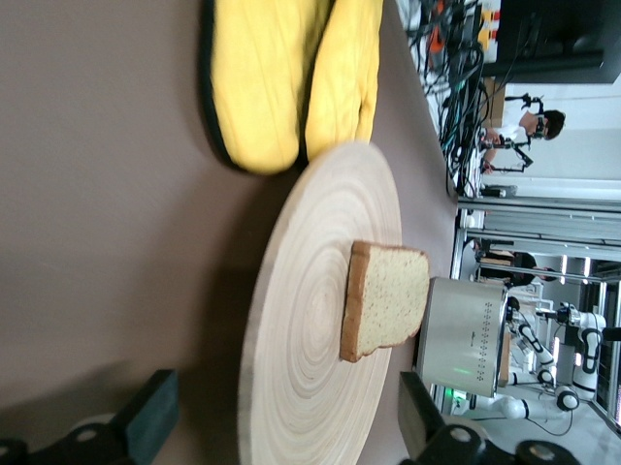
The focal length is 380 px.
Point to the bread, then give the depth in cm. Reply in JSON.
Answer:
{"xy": [383, 301], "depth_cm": 35.0}

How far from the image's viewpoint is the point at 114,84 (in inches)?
5.54

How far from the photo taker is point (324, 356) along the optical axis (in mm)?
292

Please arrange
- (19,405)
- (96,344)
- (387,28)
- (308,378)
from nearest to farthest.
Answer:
(19,405), (96,344), (308,378), (387,28)

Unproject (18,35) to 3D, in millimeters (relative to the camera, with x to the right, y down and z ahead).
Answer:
(-89, -61, 112)

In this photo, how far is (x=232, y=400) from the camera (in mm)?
229

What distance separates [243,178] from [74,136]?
0.098 meters

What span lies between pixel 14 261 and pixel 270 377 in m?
0.130

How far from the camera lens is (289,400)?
0.240m

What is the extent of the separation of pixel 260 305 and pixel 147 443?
0.061 meters

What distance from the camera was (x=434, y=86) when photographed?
0.740 meters

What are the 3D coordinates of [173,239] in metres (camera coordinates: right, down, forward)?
(-0.065, 0.001, 0.175)

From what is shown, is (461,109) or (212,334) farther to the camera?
(461,109)

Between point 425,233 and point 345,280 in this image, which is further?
point 425,233

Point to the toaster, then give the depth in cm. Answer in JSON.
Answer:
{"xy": [466, 334], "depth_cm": 79.1}

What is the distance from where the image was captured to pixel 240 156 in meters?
0.193

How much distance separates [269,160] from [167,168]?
6.4cm

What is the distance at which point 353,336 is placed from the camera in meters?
0.318

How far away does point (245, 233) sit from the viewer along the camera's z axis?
0.225 m
